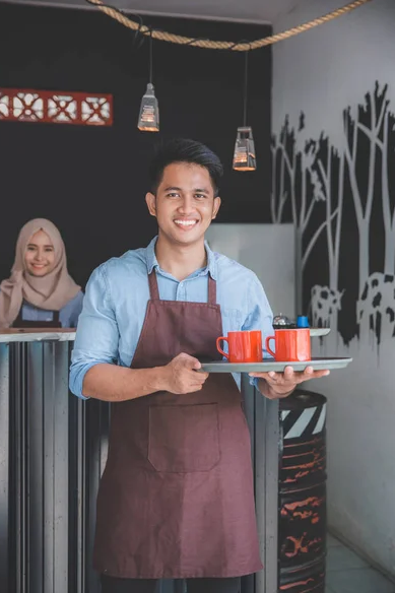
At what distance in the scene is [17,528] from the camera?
272 cm

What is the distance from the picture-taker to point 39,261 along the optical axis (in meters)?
4.73

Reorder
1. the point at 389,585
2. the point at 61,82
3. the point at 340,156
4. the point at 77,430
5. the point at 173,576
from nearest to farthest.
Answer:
1. the point at 173,576
2. the point at 77,430
3. the point at 389,585
4. the point at 340,156
5. the point at 61,82

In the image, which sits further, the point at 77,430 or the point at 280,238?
the point at 280,238

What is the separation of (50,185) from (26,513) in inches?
129

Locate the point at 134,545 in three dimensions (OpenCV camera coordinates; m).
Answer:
(-0.16, 0.62, 1.86)

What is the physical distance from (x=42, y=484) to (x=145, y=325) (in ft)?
3.69

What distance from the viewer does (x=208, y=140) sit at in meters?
5.81

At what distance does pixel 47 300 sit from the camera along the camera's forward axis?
4732mm

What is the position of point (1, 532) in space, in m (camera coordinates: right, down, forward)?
(-0.71, 0.85, 2.69)

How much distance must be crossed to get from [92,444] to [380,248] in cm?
207

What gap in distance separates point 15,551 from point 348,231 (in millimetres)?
2757

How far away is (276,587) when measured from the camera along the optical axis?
2.76m

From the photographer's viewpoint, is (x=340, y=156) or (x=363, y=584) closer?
(x=363, y=584)

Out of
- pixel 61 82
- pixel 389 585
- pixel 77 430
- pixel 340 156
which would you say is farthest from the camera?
pixel 61 82

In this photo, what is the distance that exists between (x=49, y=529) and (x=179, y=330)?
122cm

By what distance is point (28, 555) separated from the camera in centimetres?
272

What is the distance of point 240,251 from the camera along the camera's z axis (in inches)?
207

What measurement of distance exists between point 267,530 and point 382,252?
1879 millimetres

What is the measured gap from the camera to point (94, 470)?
2.79m

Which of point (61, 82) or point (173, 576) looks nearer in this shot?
point (173, 576)

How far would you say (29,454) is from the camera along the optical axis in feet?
8.92

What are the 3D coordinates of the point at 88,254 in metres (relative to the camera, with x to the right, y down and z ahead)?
(-0.82, -0.32, 5.60)
